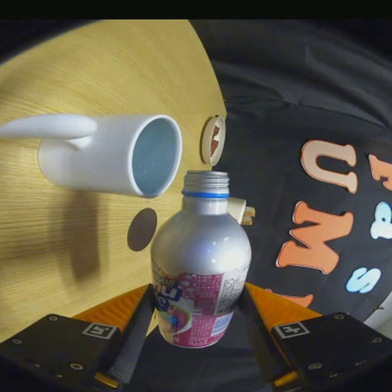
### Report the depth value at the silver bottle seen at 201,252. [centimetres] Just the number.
10.5

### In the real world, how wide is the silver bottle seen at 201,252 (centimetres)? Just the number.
6.2

